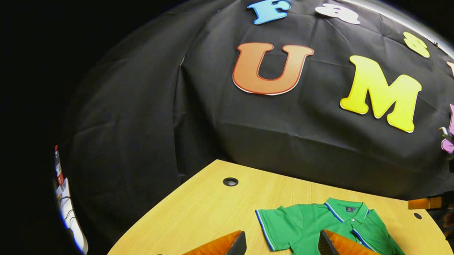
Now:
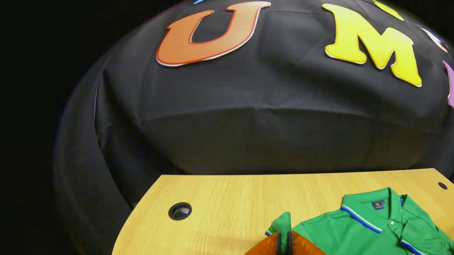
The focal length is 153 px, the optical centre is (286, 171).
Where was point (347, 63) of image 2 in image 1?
[353, 113]
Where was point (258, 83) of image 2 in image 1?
[295, 120]
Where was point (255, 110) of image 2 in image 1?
[290, 136]
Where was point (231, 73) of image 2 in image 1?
[281, 110]
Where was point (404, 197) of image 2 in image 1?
[371, 210]
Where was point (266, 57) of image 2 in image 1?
[302, 102]
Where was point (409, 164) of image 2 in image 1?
[393, 193]
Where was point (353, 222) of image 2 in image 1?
[328, 211]
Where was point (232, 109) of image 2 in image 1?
[277, 132]
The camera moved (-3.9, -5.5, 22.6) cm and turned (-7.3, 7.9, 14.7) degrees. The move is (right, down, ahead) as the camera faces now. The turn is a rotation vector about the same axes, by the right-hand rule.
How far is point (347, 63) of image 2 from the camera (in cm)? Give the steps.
Same point in image 1: (353, 113)
Lens distortion: too large to triangulate
Estimated depth ≈ 25.7 cm
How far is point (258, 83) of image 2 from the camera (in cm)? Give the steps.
Same point in image 1: (295, 120)
Lens distortion: too large to triangulate
Estimated depth ≈ 27.6 cm
